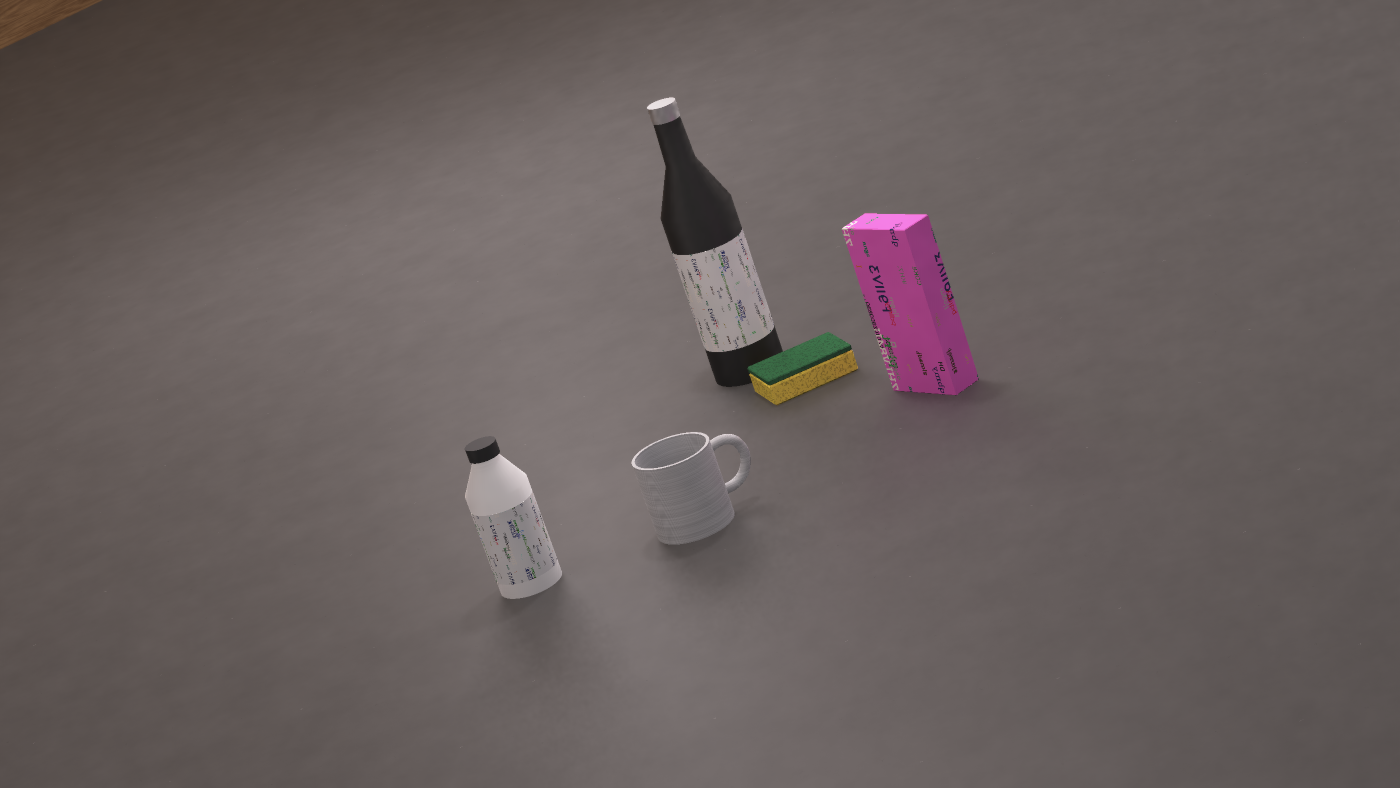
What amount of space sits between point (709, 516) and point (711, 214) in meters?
0.408

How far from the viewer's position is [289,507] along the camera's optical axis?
353.0cm

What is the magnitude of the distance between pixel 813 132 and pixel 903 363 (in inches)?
38.73

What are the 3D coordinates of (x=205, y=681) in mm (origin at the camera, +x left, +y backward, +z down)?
(467, -3159, 272)

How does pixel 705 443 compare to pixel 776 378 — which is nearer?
pixel 705 443

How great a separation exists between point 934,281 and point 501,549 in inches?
19.33

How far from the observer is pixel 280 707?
3045 millimetres

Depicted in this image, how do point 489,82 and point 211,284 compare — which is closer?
point 211,284

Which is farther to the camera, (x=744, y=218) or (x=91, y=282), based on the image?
(x=91, y=282)

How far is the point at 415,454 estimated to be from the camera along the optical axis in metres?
3.559

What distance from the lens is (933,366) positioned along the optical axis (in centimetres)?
322.9

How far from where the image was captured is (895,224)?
125.52 inches

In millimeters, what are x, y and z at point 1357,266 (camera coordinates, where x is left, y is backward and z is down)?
(-630, -3206, -122)

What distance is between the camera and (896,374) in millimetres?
3274

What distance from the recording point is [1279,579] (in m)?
2.648

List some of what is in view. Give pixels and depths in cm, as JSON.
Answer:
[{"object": "bottle", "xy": [712, 257], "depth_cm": 338.8}, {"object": "box", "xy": [910, 303], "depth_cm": 320.9}]

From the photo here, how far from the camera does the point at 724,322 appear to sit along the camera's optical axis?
11.198 ft

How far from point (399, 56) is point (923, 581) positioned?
2.633 m
